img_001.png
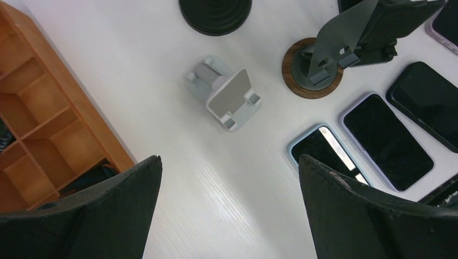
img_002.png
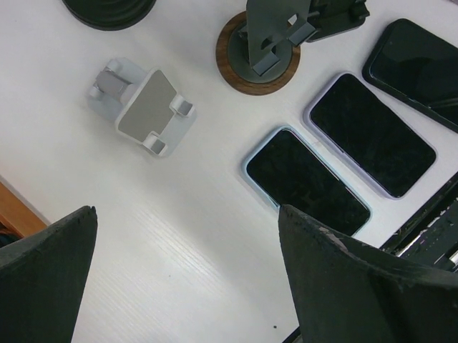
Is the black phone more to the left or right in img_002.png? right
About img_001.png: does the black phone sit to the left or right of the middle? right
